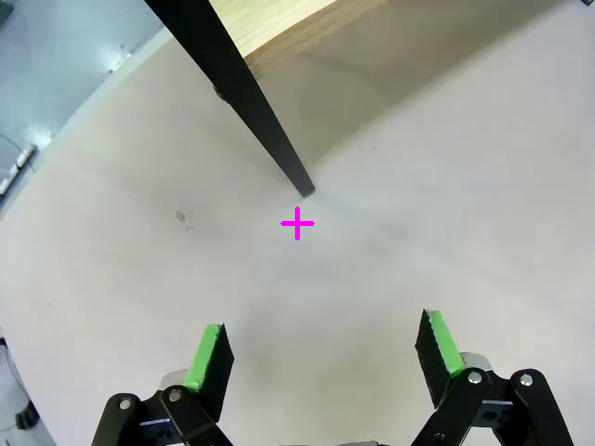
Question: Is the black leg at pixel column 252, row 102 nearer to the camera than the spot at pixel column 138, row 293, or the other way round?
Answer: It's the black leg at pixel column 252, row 102.

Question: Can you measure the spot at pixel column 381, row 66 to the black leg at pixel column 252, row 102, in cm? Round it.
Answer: Close to 18 centimeters.

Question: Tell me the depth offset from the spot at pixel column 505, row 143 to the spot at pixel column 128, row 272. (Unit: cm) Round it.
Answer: Just about 4 centimeters.

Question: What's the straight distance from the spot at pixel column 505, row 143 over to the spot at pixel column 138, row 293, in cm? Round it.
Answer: Close to 32 centimeters.

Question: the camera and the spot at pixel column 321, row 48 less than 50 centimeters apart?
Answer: yep

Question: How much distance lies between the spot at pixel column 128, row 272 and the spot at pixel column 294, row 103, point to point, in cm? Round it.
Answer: The distance is about 19 centimeters.

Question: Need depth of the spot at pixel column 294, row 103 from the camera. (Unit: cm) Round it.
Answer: Looks like 25 centimeters.

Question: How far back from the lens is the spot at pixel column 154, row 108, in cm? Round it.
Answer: Around 27 centimeters.

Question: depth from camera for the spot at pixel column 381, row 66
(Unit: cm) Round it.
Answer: I'd estimate 24 centimeters.

